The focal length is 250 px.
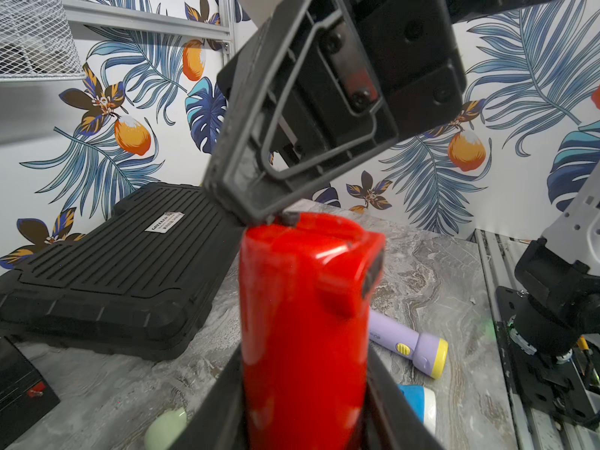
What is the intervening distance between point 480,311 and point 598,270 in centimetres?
17.2

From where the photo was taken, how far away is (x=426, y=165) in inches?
24.17

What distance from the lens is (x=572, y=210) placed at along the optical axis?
0.966 ft

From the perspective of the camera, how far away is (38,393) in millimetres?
277

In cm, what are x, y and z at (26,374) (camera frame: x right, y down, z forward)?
(-28.5, 14.6, 27.8)

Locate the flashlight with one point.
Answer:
(302, 311)

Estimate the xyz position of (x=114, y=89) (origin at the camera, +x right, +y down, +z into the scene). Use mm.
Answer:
(-370, -254, 500)

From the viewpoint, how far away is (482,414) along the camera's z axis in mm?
297

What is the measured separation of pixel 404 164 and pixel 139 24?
2.111 feet

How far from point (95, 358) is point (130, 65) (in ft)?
1.663

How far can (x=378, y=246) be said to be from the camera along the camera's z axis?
6.6 centimetres

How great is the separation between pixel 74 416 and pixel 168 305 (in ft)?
0.449

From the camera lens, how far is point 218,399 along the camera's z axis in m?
0.072

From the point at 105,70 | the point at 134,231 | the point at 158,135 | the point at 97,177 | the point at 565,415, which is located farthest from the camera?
the point at 158,135

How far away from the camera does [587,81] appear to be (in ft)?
1.372

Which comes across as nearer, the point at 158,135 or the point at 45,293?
the point at 45,293

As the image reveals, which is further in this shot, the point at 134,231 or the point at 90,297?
the point at 134,231

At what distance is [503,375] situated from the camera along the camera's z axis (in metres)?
0.336
